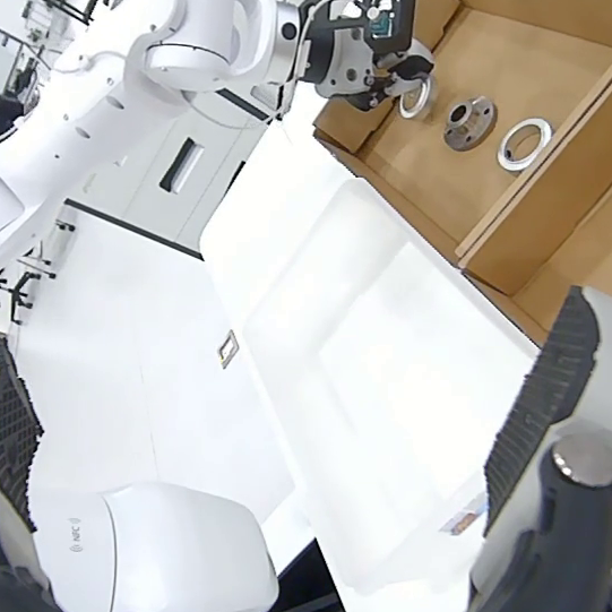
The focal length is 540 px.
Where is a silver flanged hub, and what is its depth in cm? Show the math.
Pixel: (471, 118)
Edges: (447, 143), (489, 101)
Apparent span = √((489 − 447)² + (143 − 101)²) = 59 px
Real span ≈ 5.6 cm
Distance from the camera = focal length × real span ÷ apparent span = 540 × 5.6 ÷ 59 = 51.3 cm
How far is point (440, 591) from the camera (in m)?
0.405
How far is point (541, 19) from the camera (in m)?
0.492
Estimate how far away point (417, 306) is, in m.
0.513
